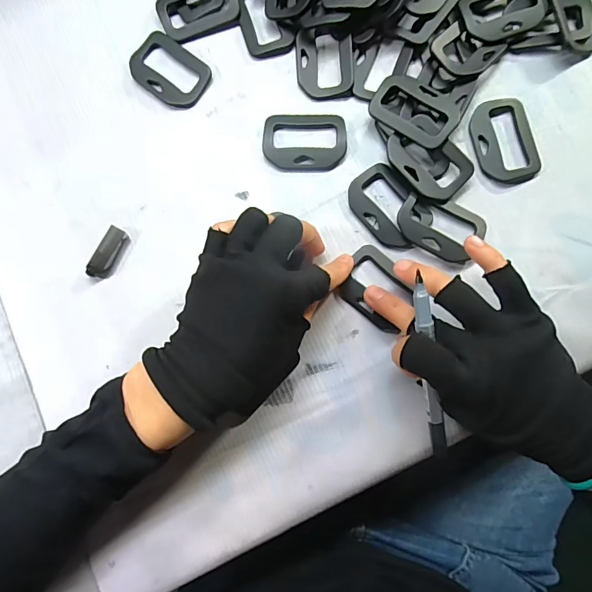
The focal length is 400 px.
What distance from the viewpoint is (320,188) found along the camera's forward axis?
0.962ft

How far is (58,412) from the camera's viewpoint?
0.280m

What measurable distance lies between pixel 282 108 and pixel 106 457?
26.0cm

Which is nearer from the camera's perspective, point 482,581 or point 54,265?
point 54,265

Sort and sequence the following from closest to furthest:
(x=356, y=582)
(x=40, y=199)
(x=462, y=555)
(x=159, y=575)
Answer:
1. (x=159, y=575)
2. (x=40, y=199)
3. (x=356, y=582)
4. (x=462, y=555)

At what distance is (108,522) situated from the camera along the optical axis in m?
0.277

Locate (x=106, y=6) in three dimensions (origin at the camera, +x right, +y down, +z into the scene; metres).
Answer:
(-0.149, -0.228, 0.314)

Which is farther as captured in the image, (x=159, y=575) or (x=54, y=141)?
(x=54, y=141)

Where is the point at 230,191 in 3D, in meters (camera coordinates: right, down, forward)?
(-0.049, -0.077, 0.296)

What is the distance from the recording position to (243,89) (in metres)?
0.305

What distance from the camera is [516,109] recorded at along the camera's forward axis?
29.2cm

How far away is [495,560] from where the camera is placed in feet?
1.274

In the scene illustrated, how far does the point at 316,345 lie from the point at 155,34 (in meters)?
0.266

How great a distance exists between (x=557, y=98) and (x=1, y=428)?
463 mm

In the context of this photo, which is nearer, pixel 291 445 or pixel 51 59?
pixel 291 445

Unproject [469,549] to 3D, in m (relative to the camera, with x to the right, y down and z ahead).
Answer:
(0.169, 0.247, 0.389)

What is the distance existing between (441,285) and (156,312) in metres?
0.195

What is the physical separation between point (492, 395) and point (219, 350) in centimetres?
15.1

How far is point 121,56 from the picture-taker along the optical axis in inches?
12.21

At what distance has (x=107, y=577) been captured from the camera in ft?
0.879

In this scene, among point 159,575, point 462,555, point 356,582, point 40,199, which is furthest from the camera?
point 462,555

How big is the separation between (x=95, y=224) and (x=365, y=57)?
23.9cm

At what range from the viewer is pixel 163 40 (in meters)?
0.306
